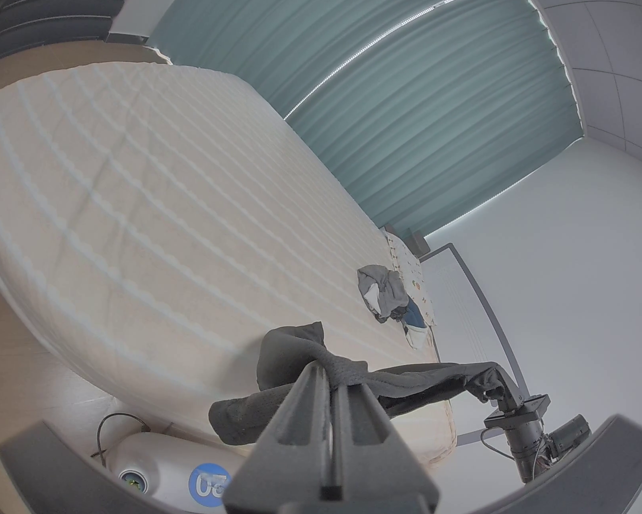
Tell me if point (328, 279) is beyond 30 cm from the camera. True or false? True.
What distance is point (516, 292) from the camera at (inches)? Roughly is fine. Roughly 39 in.
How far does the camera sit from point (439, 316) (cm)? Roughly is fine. Roughly 130 cm.
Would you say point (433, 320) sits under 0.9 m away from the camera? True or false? False.
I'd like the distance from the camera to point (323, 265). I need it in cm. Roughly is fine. Roughly 66 cm.
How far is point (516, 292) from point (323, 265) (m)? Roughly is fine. Roughly 1.29 m.
